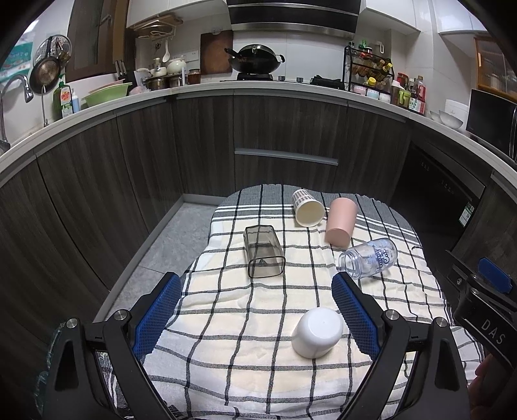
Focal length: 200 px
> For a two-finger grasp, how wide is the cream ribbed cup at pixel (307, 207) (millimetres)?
About 93 mm
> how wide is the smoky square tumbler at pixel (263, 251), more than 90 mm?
No
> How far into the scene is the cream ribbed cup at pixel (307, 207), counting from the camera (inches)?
About 18.0 in
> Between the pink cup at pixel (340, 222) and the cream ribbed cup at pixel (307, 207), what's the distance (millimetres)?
About 87 mm
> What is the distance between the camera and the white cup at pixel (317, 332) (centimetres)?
About 21.6 cm
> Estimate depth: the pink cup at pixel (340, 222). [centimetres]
About 40.8 cm
